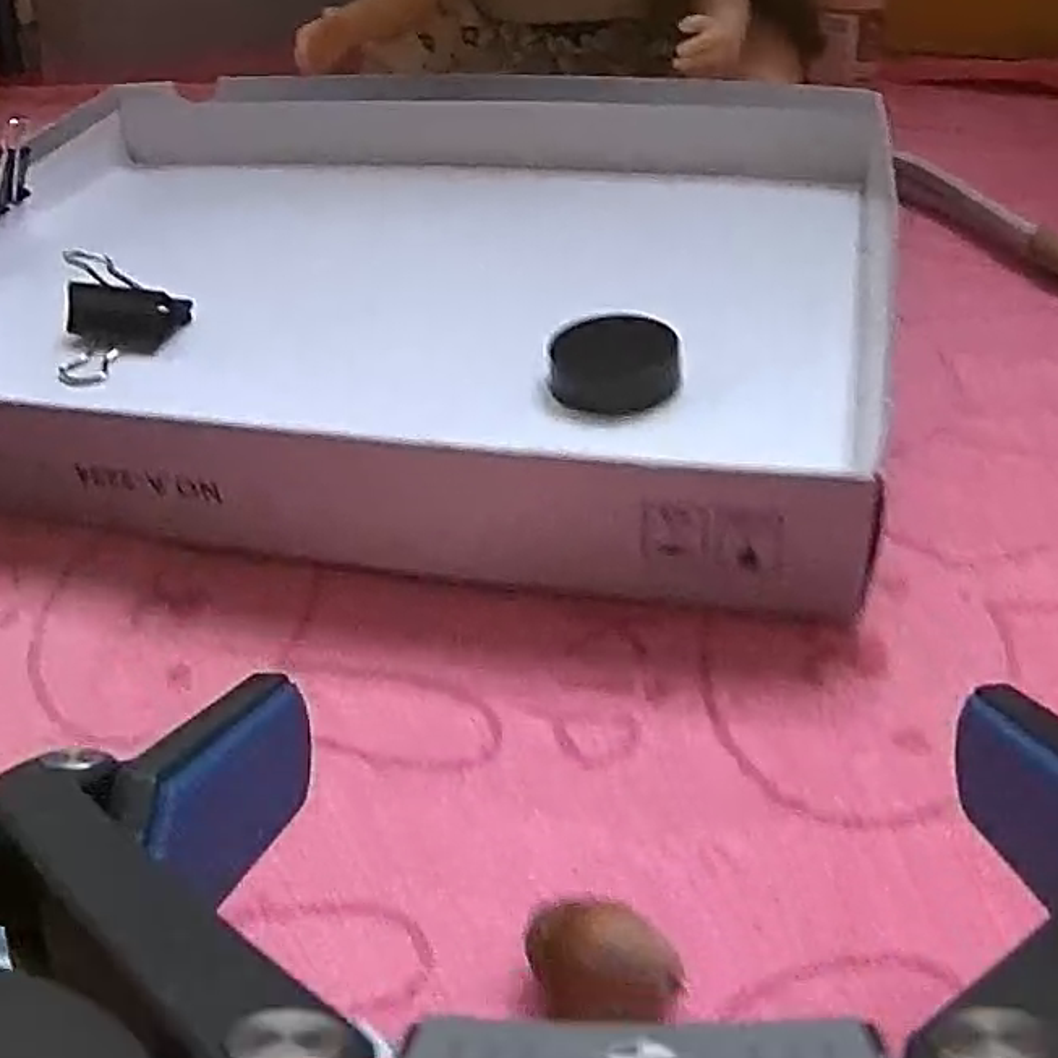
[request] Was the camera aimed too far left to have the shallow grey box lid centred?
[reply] no
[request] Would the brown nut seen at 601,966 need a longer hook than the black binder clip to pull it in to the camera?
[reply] no
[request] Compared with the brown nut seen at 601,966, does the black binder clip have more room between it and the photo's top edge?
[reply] no
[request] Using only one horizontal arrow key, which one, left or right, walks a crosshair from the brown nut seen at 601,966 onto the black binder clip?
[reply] left
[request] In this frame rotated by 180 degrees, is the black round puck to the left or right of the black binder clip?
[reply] left
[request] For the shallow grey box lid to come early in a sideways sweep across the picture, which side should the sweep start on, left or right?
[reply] left
